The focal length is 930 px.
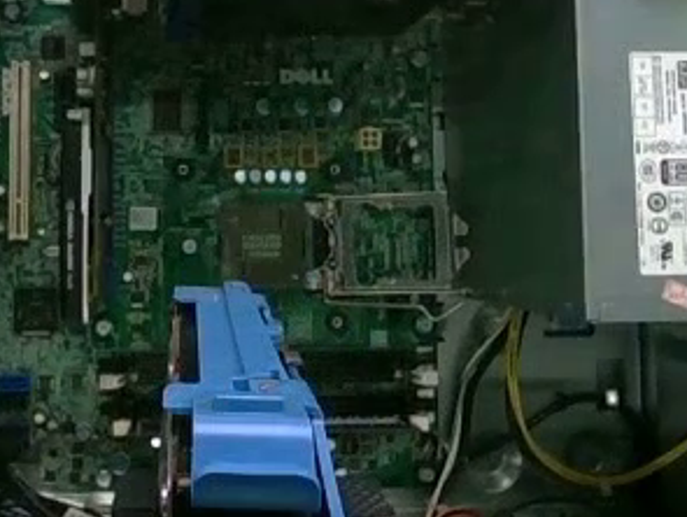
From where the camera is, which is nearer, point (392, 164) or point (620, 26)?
point (620, 26)

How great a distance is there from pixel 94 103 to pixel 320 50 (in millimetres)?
131

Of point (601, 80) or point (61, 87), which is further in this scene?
point (61, 87)

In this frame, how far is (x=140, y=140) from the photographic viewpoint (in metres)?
0.446

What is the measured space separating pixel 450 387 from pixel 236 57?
19.7cm

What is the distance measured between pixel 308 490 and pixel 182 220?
330 mm

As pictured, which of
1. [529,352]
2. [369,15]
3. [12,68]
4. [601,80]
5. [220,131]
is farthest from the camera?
[529,352]

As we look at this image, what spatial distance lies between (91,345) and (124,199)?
0.240 feet

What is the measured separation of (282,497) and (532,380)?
37.9cm

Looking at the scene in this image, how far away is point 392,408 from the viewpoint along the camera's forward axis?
46.7 centimetres

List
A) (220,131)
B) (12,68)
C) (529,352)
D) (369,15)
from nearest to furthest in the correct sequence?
(369,15)
(12,68)
(220,131)
(529,352)

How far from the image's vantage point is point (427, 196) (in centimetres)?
46.3

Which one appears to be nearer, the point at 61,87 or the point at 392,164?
the point at 61,87

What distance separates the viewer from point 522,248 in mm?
390

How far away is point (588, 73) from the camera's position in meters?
0.338

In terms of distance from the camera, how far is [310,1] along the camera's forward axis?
34.7 centimetres

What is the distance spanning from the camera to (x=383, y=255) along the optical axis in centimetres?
46.9

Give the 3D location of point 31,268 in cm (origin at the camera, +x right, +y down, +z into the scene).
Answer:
(-15.2, 0.6, 43.7)

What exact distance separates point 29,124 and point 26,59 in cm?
3.6

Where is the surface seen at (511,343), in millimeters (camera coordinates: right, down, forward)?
(77, 39, 463)

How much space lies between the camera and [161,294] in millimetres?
450

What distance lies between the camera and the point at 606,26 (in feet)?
1.112

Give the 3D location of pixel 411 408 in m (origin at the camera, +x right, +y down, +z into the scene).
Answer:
(0.031, 0.071, 0.465)
